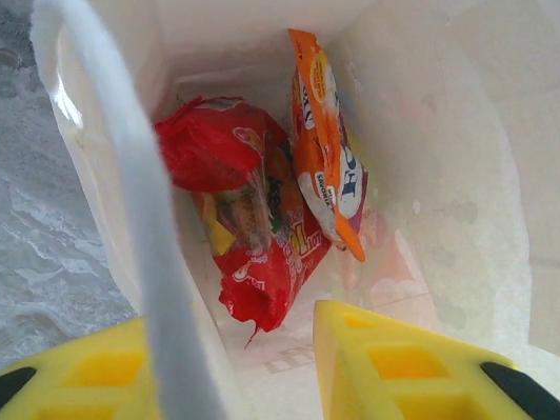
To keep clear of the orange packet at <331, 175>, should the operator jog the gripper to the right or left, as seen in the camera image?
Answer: left
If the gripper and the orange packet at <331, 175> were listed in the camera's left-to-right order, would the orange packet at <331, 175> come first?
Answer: no
